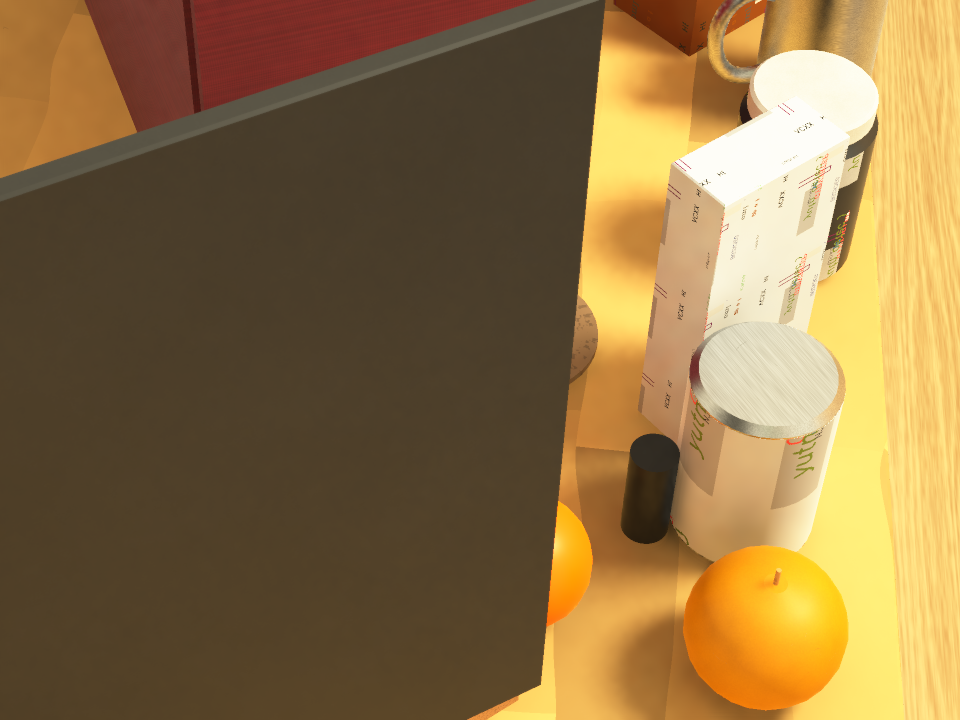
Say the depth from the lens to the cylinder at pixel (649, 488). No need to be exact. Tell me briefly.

I'd estimate 973 millimetres.

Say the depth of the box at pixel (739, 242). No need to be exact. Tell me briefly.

I'd estimate 943 millimetres.

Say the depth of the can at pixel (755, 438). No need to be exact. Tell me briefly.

I'd estimate 918 millimetres.

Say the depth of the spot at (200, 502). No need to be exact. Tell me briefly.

I'd estimate 622 millimetres.

